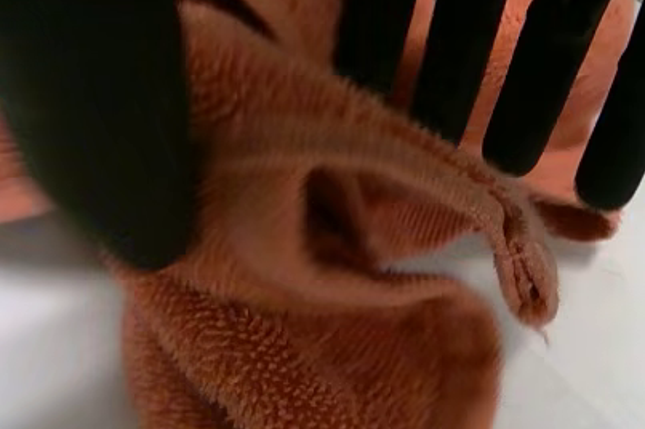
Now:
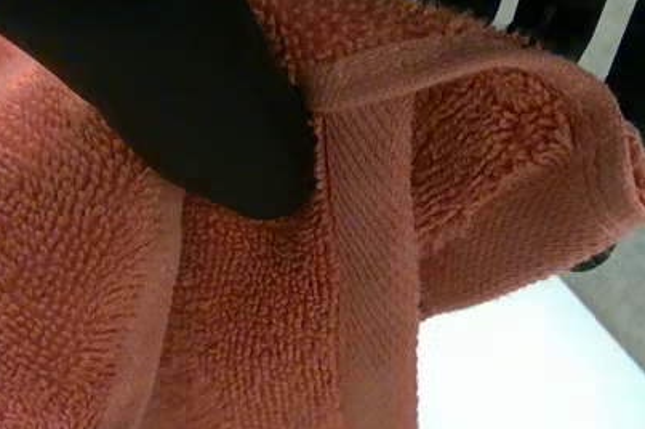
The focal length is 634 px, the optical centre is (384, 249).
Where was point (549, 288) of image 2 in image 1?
out of view
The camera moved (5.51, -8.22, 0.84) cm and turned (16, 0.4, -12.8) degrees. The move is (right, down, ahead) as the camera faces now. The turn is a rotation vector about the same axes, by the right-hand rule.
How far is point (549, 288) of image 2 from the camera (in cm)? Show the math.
In image 1: out of view, so can't triangulate
Estimated depth ≈ 65.3 cm
